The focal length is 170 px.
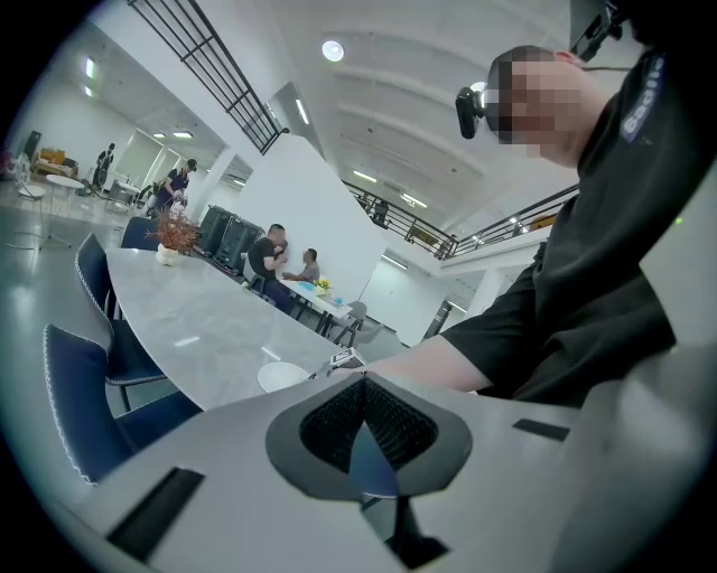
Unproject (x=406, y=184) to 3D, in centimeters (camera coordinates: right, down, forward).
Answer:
(190.6, -444.9, 642.6)

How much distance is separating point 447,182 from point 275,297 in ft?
21.637

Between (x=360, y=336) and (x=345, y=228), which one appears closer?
(x=360, y=336)

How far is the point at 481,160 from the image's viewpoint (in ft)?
11.750

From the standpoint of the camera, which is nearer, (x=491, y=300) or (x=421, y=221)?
(x=491, y=300)

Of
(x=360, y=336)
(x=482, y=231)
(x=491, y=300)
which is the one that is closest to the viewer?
(x=360, y=336)

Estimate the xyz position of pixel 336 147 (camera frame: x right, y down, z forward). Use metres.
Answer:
(-1.028, -5.875, 5.792)

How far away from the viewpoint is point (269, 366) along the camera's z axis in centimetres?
44.5

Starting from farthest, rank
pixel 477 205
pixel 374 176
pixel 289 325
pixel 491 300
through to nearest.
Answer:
1. pixel 374 176
2. pixel 477 205
3. pixel 491 300
4. pixel 289 325

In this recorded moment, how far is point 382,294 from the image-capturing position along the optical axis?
18.174ft

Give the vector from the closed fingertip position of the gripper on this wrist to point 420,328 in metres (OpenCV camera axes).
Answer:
(1.992, 1.318, 5.342)

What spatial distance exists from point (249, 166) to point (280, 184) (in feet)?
3.776

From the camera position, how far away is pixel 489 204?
12.908 feet

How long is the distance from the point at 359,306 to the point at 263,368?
6.982ft

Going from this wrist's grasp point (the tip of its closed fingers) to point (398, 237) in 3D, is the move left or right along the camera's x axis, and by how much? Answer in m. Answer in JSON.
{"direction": "right", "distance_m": 0.995}

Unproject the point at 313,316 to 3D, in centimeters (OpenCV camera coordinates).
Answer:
(-93.9, 55.0, 319.5)

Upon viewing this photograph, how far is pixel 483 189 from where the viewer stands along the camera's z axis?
13.288ft

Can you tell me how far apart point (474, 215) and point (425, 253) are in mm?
2474

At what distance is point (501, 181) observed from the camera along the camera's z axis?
3.239m

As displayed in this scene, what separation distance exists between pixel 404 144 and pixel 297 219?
4.593m

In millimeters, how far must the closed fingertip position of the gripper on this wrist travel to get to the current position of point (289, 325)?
772

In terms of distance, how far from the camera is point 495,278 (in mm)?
2256

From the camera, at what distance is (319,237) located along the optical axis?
323.2 cm

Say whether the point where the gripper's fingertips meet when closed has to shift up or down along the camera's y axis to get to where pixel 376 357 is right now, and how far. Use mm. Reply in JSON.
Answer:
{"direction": "down", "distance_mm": 1264}

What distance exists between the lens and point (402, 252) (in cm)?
444.8

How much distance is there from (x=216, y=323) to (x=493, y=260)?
10.997 ft
